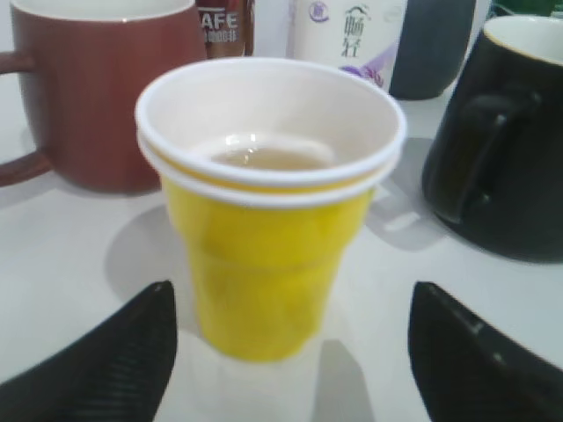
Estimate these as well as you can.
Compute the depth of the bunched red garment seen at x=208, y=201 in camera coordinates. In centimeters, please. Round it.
This image doesn't seem to have a bunched red garment in it.

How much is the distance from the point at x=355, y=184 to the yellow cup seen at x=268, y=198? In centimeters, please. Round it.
2 centimeters

